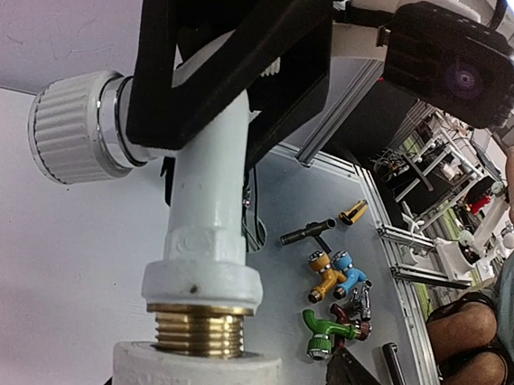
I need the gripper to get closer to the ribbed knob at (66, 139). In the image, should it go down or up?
up
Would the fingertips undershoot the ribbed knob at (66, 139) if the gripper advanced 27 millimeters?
no
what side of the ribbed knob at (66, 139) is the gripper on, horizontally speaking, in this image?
right
